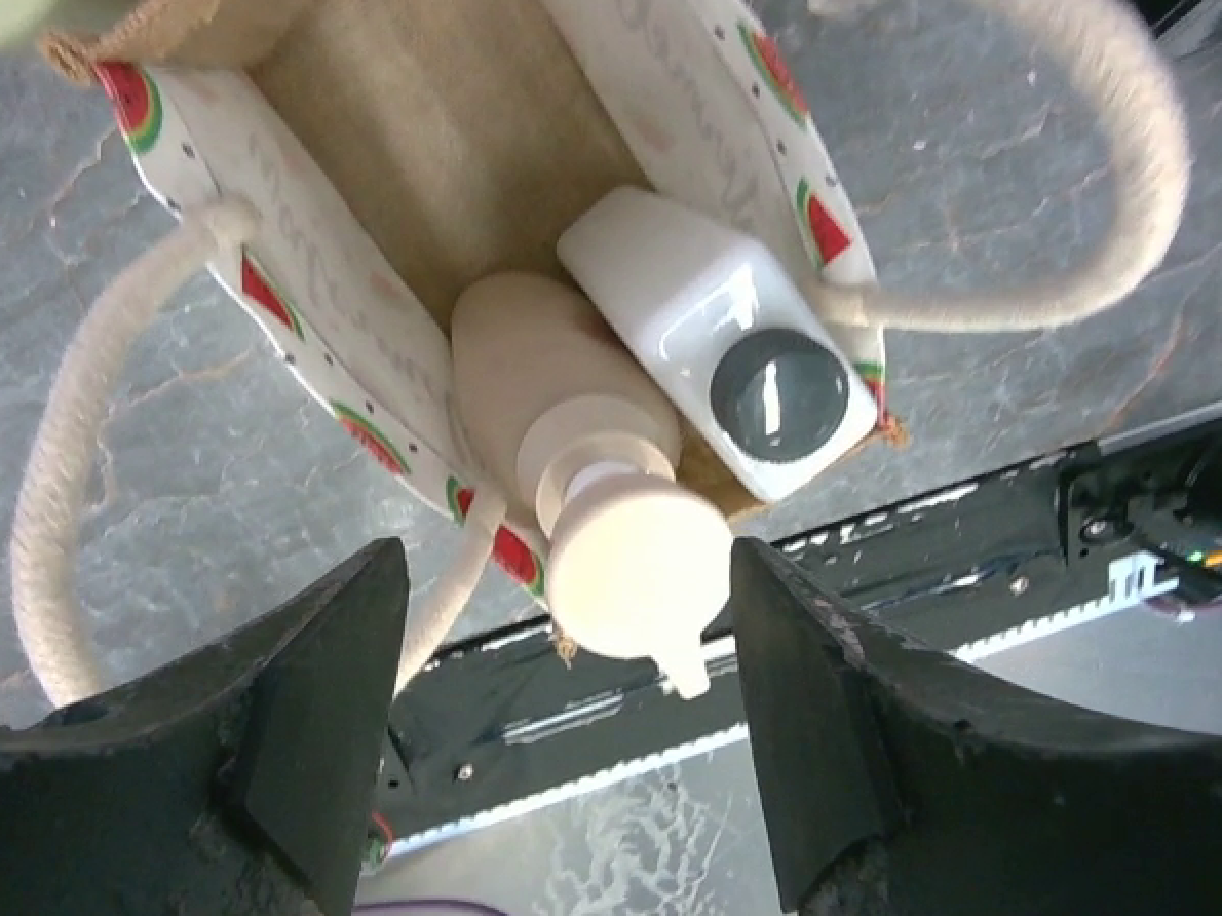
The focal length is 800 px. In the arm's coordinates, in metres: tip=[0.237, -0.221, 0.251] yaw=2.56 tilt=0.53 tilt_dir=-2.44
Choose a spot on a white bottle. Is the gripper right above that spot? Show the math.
White bottle: pixel (695, 294)
Going straight down, the gripper lands at: (506, 371)
Error right in the picture ≈ 0.047 m
Error up in the picture ≈ 0.032 m
Picture right, in the arm's axes = (cos(yaw), sin(yaw)) = (cos(2.56), sin(2.56)) = (-0.836, 0.549)
Picture up, in the arm's axes = (-sin(yaw), cos(yaw)) = (-0.549, -0.836)
Move = error right × picture right + error up × picture up = 0.047 × (-0.836, 0.549) + 0.032 × (-0.549, -0.836) = (-0.057, -0.001) m
Target = tip + move = (0.237, -0.221) + (-0.057, -0.001) = (0.180, -0.222) m
Length of the move = √((-0.057)² + (-0.001)²) = 0.057 m
Lined up (within 0.02 m)? 0.057 ≥ 0.02, so no
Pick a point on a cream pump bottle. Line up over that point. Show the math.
Cream pump bottle: pixel (571, 428)
Going straight down, the gripper lands at: (506, 371)
Error right in the picture ≈ 0.016 m
Error up in the picture ≈ -0.008 m
Picture right, in the arm's axes = (cos(yaw), sin(yaw)) = (cos(2.56), sin(2.56)) = (-0.836, 0.549)
Picture up, in the arm's axes = (-sin(yaw), cos(yaw)) = (-0.549, -0.836)
Move = error right × picture right + error up × picture up = 0.016 × (-0.836, 0.549) + (-0.008) × (-0.549, -0.836) = (-0.009, 0.015) m
Target = tip + move = (0.237, -0.221) + (-0.009, 0.015) = (0.228, -0.206) m
Length of the move = √((-0.009)² + 0.015²) = 0.017 m
Lined up before moving (within 0.02 m)? 0.017 < 0.02, so yes
